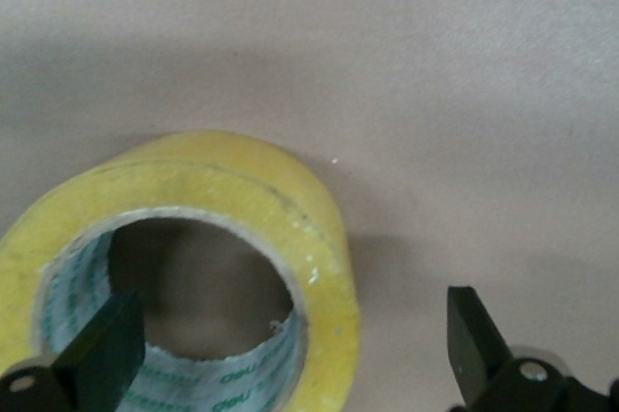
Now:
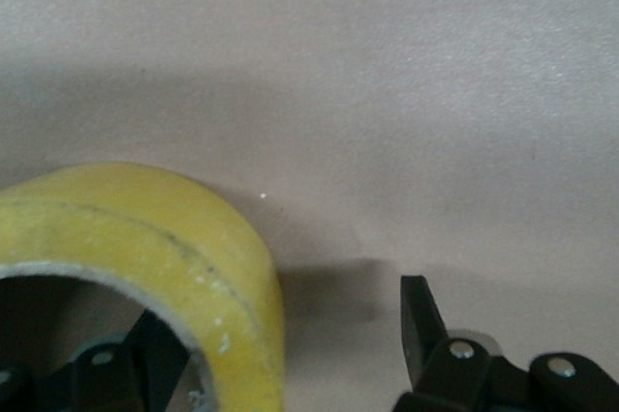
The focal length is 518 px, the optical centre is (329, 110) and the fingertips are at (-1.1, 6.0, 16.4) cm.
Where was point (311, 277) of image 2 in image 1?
[373, 231]
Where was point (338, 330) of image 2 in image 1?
[394, 284]
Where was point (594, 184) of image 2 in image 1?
out of view
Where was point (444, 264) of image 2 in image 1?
[489, 223]
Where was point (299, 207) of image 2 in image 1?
[365, 171]
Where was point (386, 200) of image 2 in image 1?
[439, 167]
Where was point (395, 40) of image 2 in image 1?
[451, 29]
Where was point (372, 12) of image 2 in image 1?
[432, 4]
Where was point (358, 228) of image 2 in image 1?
[414, 190]
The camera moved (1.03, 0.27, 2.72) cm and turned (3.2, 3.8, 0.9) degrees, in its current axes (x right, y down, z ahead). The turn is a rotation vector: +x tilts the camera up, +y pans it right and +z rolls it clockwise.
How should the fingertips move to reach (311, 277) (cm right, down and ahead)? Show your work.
Same point in image 1: (373, 231)
Lens distortion: small
Without the rotation = (373, 231) rotated by (-3.2, -3.8, -0.9) degrees = (341, 261)
Disparity in x = 341 - 311 = 30 px
Pixels from centre = 341 - 329 = 12 px
Depth = (focal length * move right - pixels from centre * move ahead) / disparity = (518 * 1.03 - 12 * 2.72) / 30 = (533.54 - 32.64) / 30 = 500.9 / 30 = 16.7 cm
Right of the camera = (x - centre x) * depth / focal length = (311 - 329) * 16.7 / 518 = -0.6 cm
Down from the camera = (y - centre y) * depth / focal length = (277 - 110) * 16.7 / 518 = 5.4 cm
From the fingertips = (right, down, depth) - fingertips = (-0.6, 5.4, 16.7) - (-1.1, 6.0, 16.4) = (0.5, -0.6, 0.3) cm
Between the fingers? yes
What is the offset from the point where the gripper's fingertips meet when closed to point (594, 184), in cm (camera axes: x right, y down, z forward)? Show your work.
Same point in image 1: out of view, so can't triangulate
Depth ≈ 17.0 cm
Right of the camera = (x - centre x) * depth / focal length = (594 - 329) * 17.0 / 518 = 8.7 cm
Down from the camera = (y - centre y) * depth / focal length = (184 - 110) * 17.0 / 518 = 2.4 cm
From the fingertips = (right, down, depth) - fingertips = (8.7, 2.4, 17.0) - (-1.1, 6.0, 16.4) = (9.8, -3.6, 0.6) cm
Between the fingers? no
